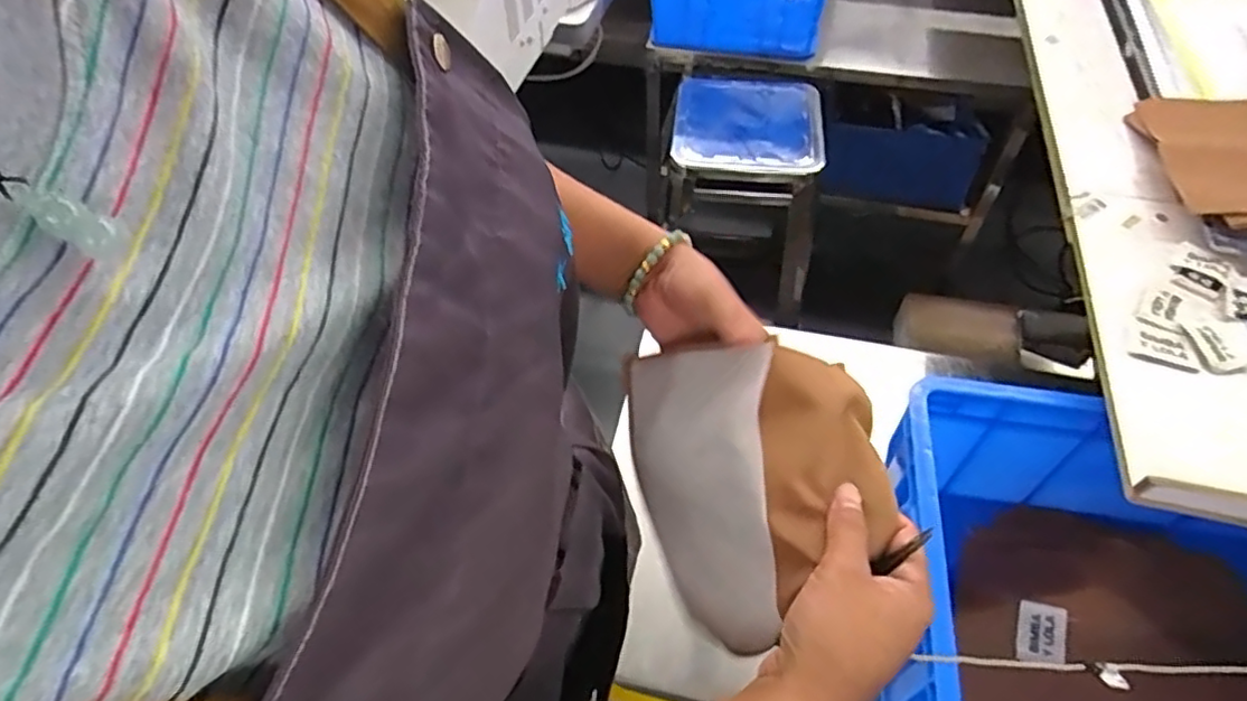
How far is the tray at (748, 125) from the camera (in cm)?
129.7
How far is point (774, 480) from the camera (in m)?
0.355
